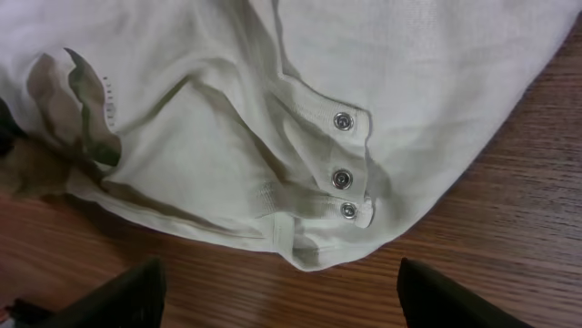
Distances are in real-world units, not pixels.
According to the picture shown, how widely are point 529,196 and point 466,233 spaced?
1.33 inches

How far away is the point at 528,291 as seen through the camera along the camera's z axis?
153mm

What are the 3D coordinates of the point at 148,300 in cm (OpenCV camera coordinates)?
(-3.9, 3.9, 8.2)

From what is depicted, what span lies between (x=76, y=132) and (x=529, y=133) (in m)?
0.28

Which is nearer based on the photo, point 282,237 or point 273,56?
point 273,56

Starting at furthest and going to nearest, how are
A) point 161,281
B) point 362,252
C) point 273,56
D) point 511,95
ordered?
point 362,252
point 273,56
point 511,95
point 161,281

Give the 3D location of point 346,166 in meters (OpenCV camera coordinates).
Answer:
(0.030, 0.002, 0.152)

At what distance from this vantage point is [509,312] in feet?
0.53

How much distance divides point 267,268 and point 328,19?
17.0cm

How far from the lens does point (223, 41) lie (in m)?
0.15

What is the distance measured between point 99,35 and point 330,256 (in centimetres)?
19.4

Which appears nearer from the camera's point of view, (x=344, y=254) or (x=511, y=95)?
(x=511, y=95)

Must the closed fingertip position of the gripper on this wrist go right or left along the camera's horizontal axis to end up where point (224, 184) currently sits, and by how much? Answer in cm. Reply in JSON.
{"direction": "left", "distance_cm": 4.0}

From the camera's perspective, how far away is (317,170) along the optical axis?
6.18 inches

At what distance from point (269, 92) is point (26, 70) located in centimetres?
18.9

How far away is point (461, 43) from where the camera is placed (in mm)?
113

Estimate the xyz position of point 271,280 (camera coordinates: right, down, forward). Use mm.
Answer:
(-13, 89, 223)

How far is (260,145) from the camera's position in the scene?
16.8 cm

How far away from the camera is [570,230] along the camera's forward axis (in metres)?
0.13

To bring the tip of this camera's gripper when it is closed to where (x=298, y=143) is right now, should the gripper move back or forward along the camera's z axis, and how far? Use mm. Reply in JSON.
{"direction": "forward", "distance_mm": 62}

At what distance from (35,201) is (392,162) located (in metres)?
0.35

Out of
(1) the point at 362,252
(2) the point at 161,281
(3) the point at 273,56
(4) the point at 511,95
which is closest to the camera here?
(2) the point at 161,281

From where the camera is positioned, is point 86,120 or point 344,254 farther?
point 86,120

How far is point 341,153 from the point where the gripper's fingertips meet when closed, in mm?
74

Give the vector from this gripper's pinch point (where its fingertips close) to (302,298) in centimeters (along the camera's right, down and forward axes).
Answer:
(1.1, 6.6, 12.5)

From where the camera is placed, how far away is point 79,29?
0.18 meters

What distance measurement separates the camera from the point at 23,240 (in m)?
0.36
